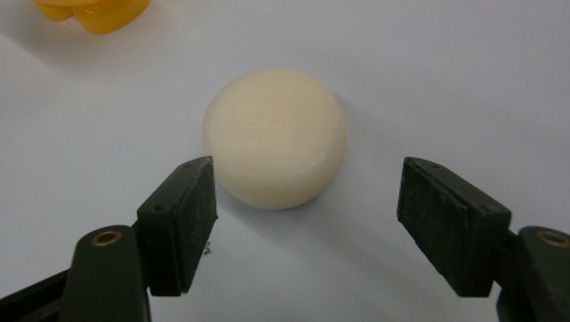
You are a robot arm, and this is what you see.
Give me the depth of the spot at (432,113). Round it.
16 cm
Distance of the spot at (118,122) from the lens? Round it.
18 cm
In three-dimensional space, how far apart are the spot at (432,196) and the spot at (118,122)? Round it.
17 cm
